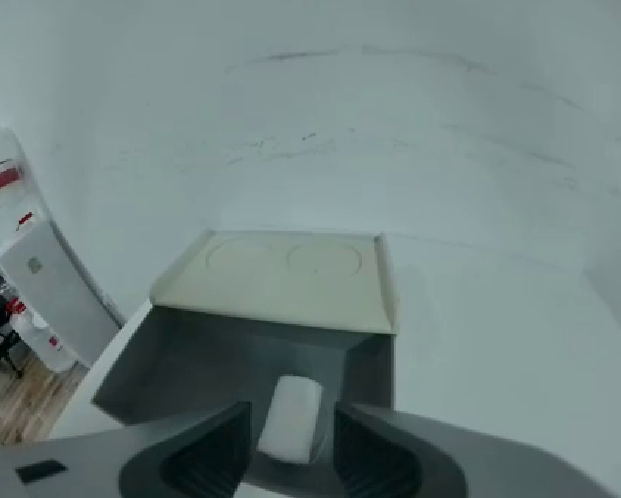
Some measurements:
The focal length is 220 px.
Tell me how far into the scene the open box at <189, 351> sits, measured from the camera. 19.7 cm.
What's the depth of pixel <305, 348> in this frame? 20.0 cm.
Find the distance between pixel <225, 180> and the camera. 41.0 cm.
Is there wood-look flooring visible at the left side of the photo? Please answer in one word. Yes
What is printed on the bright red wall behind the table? The wall is white, not red.
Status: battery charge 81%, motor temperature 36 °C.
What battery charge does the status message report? The status message reports a battery charge of 81%.
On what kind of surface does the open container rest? A white tabletop.
